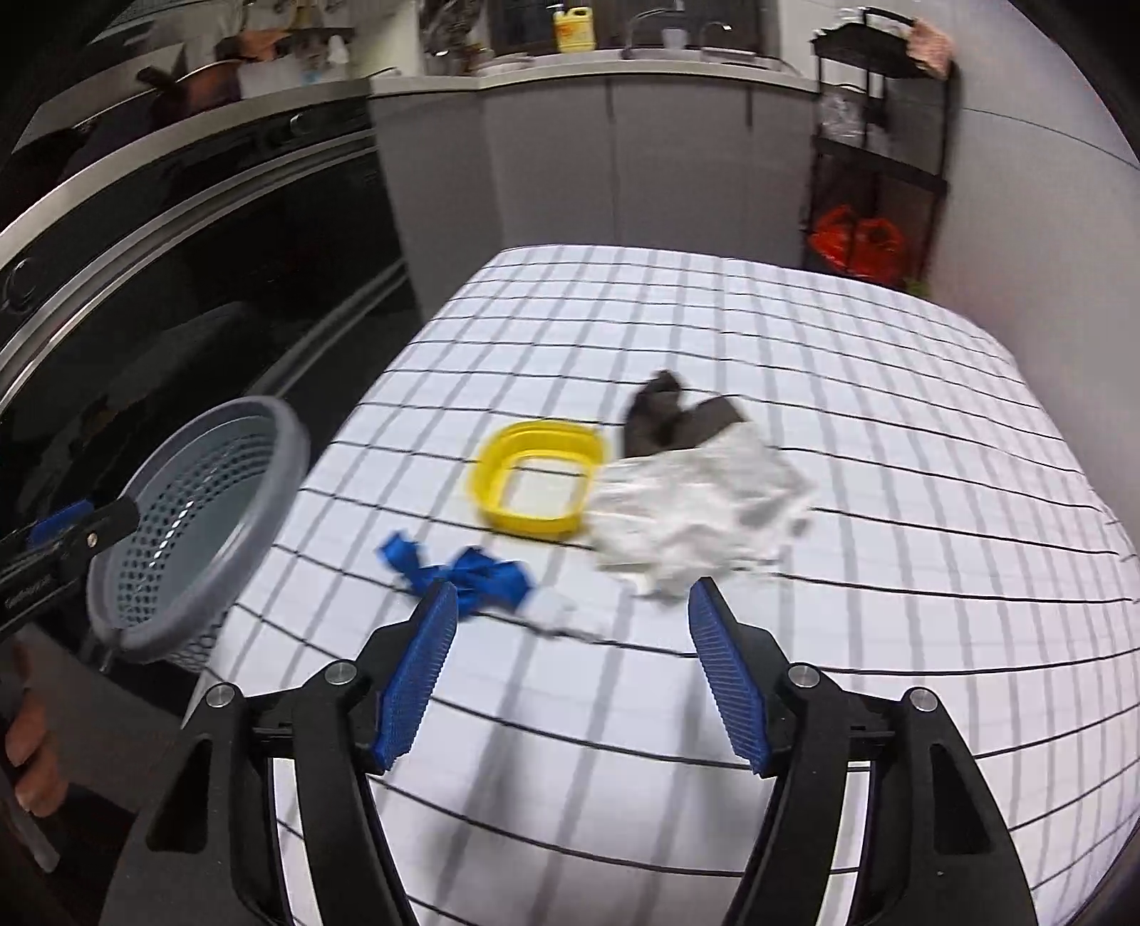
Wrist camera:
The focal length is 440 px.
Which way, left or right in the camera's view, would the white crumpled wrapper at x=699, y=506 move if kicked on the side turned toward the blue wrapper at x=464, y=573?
Right
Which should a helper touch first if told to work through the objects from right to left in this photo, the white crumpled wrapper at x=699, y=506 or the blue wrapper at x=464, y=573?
The white crumpled wrapper
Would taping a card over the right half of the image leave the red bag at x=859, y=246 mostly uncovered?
No
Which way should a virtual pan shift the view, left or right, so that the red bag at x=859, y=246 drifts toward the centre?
Right
